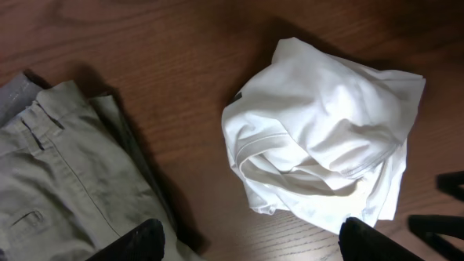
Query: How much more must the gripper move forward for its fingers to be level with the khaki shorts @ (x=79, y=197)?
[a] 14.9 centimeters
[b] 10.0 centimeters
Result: a
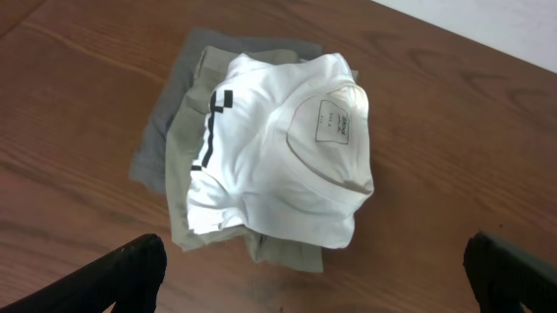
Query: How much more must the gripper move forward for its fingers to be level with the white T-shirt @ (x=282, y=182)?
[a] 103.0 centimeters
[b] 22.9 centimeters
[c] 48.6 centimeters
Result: b
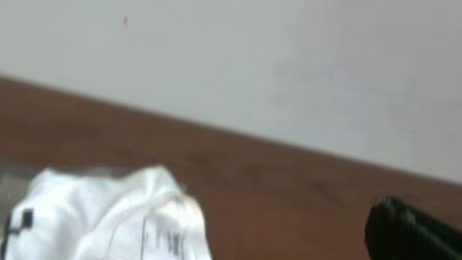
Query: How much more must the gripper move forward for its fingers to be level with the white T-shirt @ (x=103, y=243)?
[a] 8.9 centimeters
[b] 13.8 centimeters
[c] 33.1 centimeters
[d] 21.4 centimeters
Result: d
